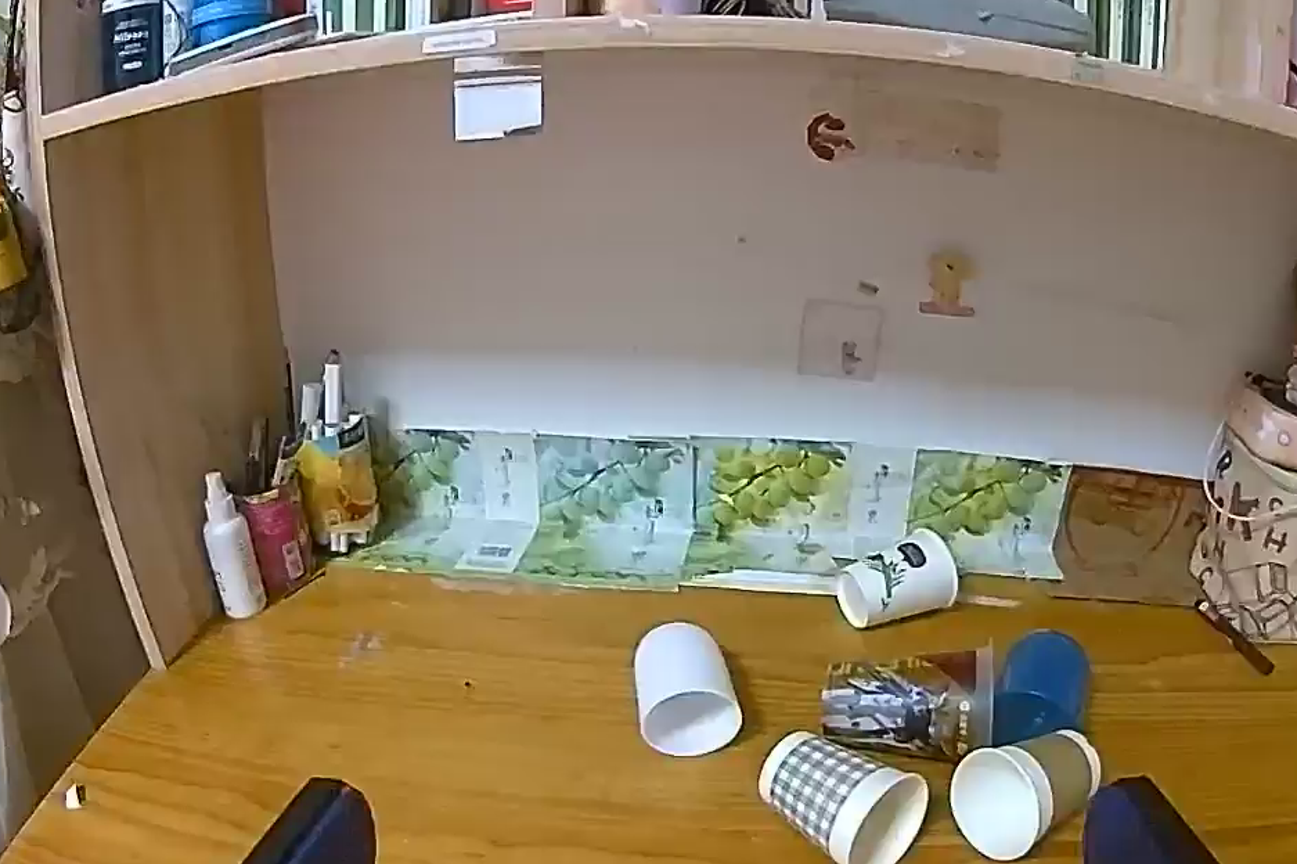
A pointer held at the printed cup at (899, 580) should indicate the plain white cup at (684, 693). Which way in the image does it aim horizontally, left or right? Answer in JSON. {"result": "left"}
If this photo were mirrored left to right, would the printed cup at (899, 580) end up on the right half? Answer in JSON. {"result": "no"}
